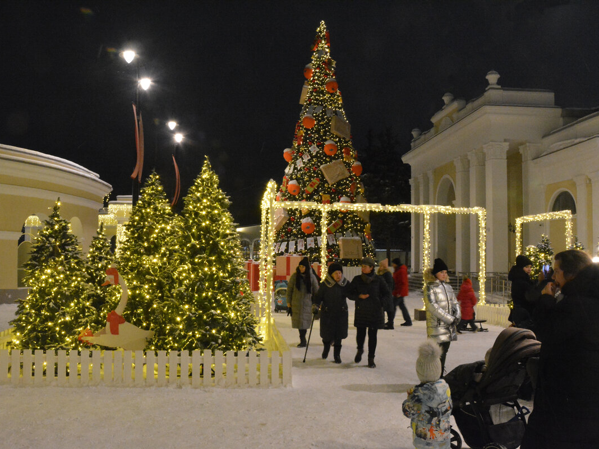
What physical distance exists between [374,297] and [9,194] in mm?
14751

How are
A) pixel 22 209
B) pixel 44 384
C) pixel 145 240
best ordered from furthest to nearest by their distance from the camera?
pixel 22 209
pixel 145 240
pixel 44 384

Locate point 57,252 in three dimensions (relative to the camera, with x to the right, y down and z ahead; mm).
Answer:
(-3861, 448, 8199)

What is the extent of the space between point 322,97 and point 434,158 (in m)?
10.8

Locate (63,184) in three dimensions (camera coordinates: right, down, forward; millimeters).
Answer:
(-9100, -1554, 19780)

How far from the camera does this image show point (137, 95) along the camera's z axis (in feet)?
37.2

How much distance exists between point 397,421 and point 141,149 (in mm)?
7841

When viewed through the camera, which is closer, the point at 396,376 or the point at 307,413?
the point at 307,413

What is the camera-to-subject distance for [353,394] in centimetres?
675

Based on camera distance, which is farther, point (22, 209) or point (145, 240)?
point (22, 209)

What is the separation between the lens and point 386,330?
13.1 metres

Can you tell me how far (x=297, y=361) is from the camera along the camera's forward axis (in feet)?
29.3

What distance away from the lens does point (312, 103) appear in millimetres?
26357

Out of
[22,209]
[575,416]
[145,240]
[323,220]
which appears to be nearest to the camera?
[575,416]

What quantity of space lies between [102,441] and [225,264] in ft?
10.7

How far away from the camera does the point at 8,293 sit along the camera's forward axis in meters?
17.7

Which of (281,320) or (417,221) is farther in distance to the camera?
(417,221)

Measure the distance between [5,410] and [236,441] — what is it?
2.91m

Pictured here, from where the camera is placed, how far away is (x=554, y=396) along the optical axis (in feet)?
10.7

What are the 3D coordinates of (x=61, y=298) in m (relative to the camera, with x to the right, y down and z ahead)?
(-3.58, 1.11, 7.72)

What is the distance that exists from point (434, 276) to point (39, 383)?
222 inches

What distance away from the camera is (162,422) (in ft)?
18.0

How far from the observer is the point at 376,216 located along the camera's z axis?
148ft
